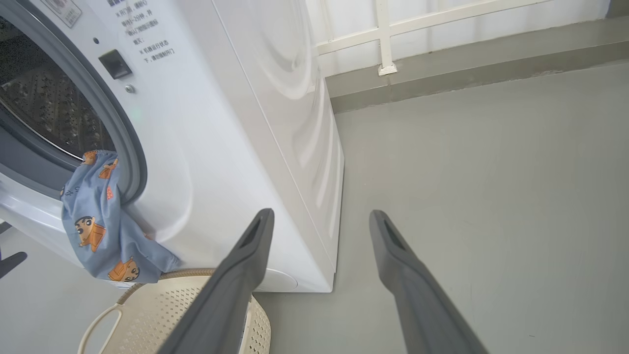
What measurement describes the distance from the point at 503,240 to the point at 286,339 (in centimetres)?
42.6

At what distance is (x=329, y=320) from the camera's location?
424mm

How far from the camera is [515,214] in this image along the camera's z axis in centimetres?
46.1

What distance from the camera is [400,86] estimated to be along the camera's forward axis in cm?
86.8

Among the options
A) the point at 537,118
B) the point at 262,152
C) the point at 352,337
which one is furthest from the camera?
the point at 537,118

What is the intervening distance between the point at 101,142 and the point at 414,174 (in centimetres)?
68.4

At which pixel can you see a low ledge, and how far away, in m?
(467, 69), 0.801 m

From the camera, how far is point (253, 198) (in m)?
0.278

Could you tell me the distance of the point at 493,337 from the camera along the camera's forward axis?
1.108 ft

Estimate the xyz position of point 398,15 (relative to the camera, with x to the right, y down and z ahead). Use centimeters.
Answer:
(30.4, -58.8, 86.6)

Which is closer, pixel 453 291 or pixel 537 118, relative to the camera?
pixel 453 291

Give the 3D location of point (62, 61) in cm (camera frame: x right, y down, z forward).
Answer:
(-22.5, -10.5, 20.4)

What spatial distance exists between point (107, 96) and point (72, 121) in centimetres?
32.0

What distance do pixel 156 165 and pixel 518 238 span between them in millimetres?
586

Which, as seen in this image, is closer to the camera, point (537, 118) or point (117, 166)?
point (117, 166)

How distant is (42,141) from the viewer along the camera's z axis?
1.253ft

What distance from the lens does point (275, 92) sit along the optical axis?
0.941 feet

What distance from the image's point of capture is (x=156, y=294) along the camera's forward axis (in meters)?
0.457
